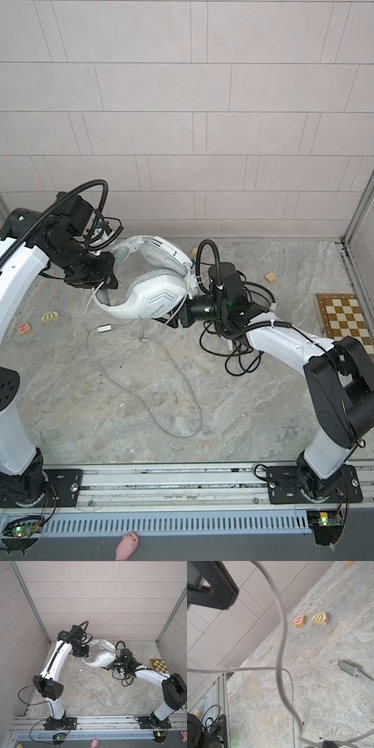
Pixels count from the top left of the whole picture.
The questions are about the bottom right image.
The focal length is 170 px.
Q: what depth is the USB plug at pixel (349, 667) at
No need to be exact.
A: 335 mm.
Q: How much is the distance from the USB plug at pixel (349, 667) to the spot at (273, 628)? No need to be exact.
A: 408 mm.
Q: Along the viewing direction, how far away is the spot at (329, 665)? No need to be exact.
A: 375 mm.
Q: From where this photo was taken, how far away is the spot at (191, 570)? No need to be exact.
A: 115 mm.
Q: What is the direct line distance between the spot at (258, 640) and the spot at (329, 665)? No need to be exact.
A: 384 mm.
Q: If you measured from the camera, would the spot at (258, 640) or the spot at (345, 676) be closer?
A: The spot at (345, 676).
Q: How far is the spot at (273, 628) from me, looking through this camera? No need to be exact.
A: 690 mm.
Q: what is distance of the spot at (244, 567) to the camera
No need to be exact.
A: 561 mm.
